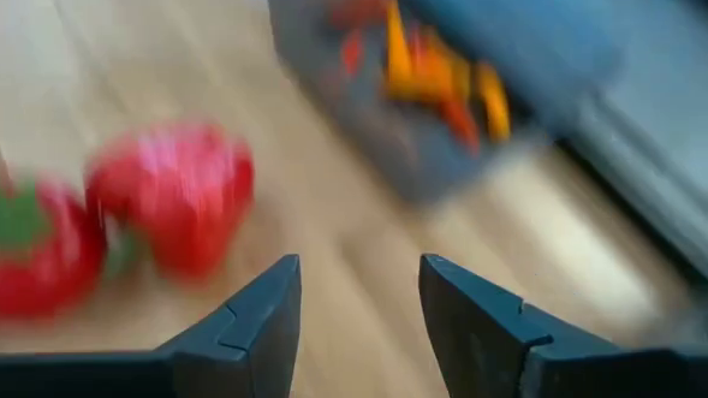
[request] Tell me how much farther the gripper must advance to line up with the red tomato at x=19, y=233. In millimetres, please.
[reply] Approximately 41 millimetres.
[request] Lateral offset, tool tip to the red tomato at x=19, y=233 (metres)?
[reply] 0.131 metres left, more or less.
